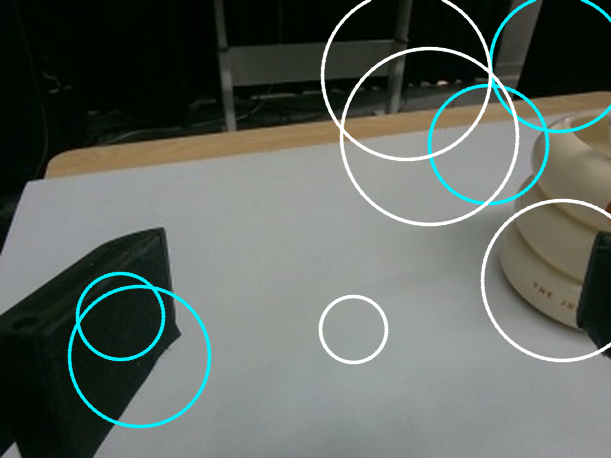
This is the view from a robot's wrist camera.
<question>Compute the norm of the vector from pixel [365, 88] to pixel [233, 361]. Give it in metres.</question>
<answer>2.221</answer>
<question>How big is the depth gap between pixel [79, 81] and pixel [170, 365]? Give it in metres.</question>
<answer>1.568</answer>
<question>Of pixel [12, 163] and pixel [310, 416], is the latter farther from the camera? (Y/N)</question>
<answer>N</answer>
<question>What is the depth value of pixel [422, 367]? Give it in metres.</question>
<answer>0.209</answer>
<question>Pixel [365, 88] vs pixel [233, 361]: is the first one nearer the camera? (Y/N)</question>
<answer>N</answer>
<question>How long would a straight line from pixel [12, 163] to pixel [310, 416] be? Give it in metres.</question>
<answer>1.361</answer>
